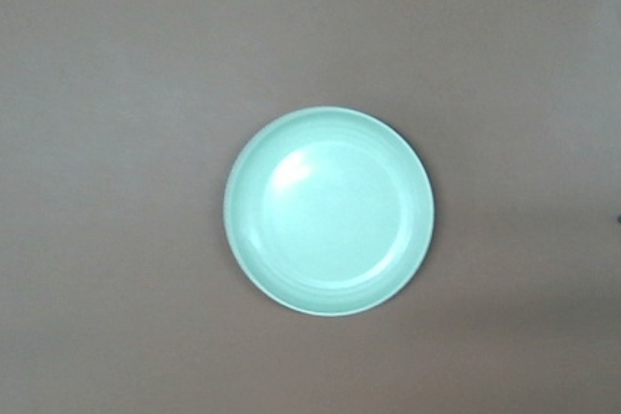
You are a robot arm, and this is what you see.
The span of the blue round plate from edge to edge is 20.0 centimetres.
